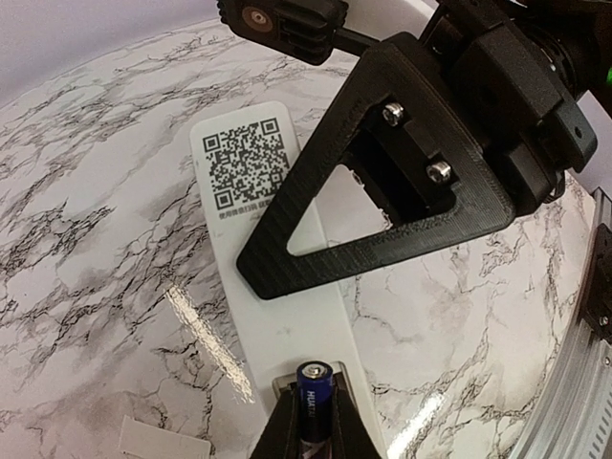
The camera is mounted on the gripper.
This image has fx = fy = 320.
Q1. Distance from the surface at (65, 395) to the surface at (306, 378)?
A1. 8.0 inches

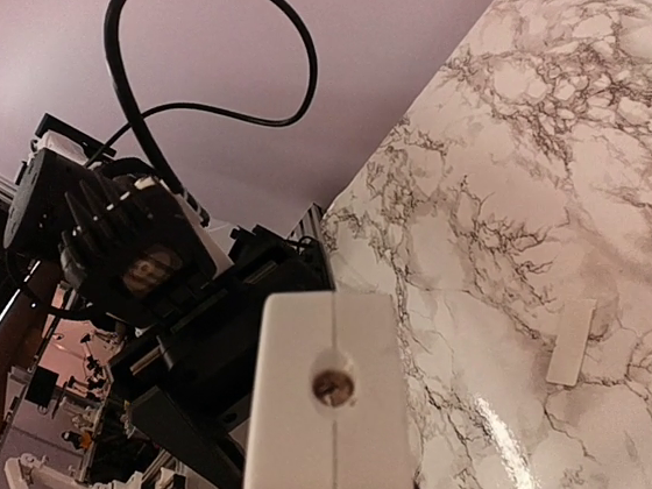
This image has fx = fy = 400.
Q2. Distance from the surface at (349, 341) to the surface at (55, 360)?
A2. 154.7 inches

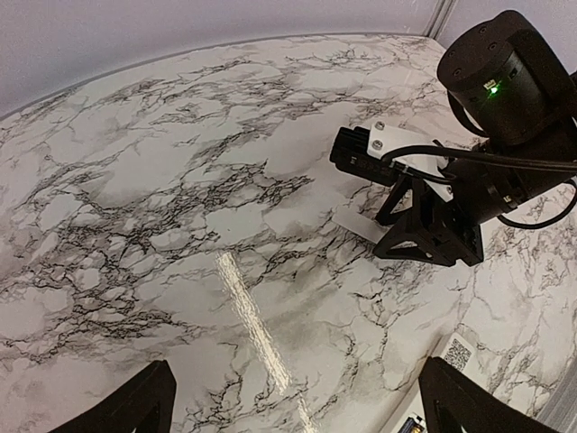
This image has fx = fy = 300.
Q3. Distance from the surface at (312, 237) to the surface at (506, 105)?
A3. 8.3 inches

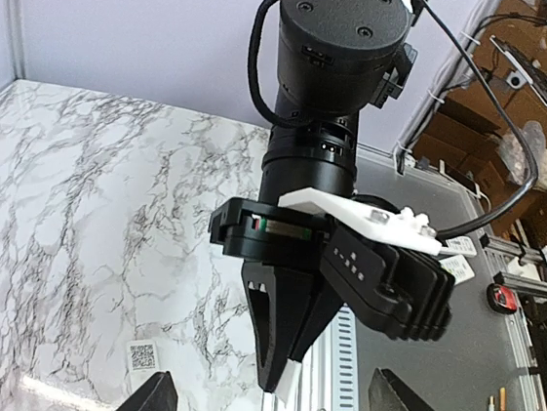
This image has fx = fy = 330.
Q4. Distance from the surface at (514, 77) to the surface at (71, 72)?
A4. 43.2 inches

